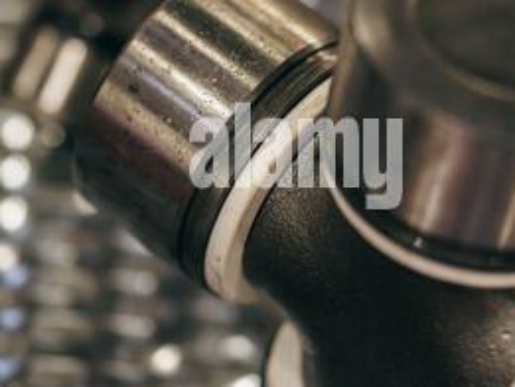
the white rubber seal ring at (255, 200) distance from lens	0.270 metres
